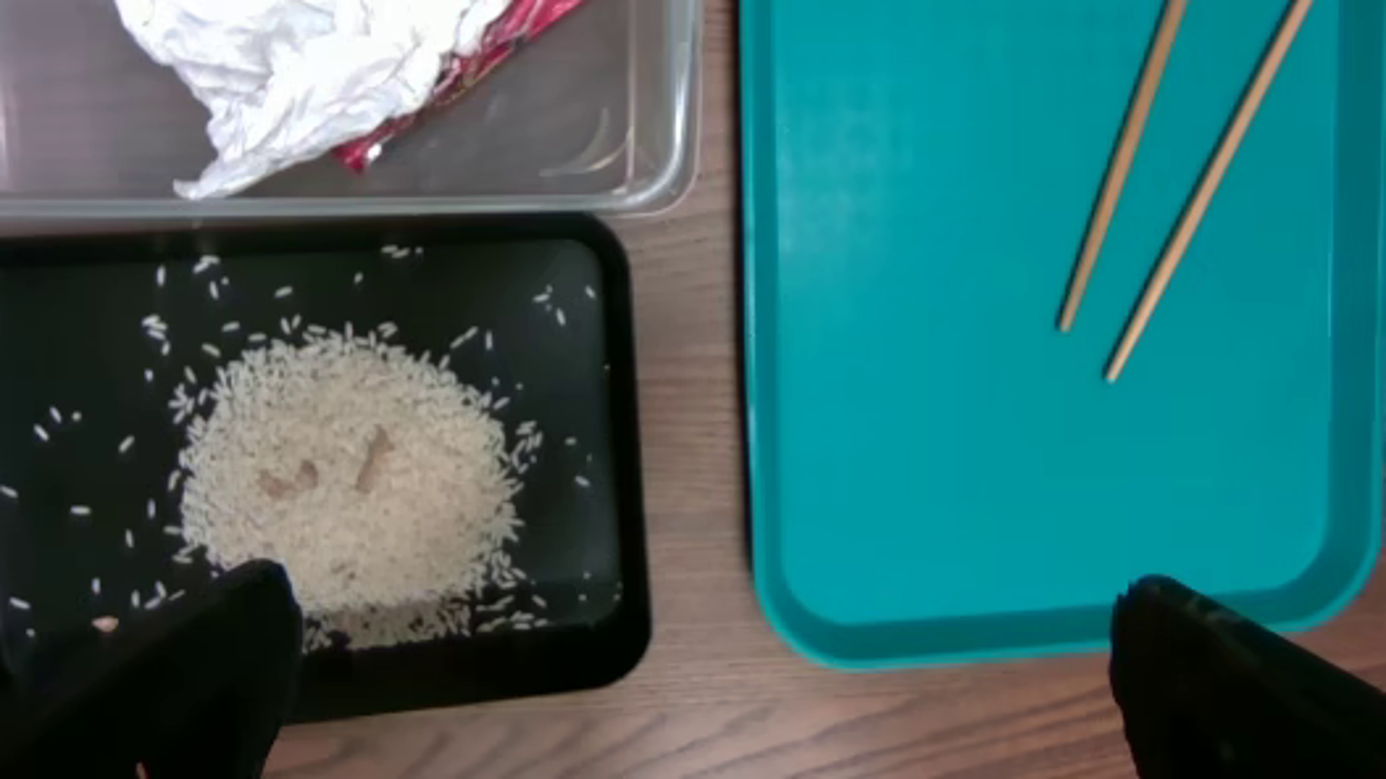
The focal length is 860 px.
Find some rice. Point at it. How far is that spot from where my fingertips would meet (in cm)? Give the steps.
Where the fingertips would meet: at (701, 610), depth ≈ 9.5 cm
Rice: at (387, 530), depth ≈ 35.4 cm
Ahead = object depth - fingertip depth = 35.4 - 9.5 = 25.9 cm
Right of the fingertips ≈ -13.3 cm
Down from the fingertips ≈ 5.9 cm
Straight-line distance = √(ahead² + right² + down²) = √(25.9² + (-13.3)² + 5.9²) = 29.7 cm
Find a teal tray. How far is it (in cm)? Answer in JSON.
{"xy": [979, 485], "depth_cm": 38.9}
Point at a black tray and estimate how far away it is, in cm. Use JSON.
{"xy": [3, 317], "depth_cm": 33.1}
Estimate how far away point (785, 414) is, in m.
0.375
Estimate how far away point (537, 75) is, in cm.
35.2
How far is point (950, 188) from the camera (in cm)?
37.8
